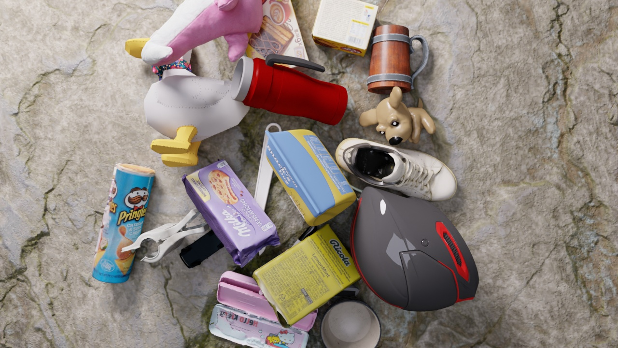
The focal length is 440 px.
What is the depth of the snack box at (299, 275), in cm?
82.1
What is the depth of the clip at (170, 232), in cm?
84.3
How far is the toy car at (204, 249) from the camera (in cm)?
88.5
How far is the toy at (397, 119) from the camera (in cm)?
82.6
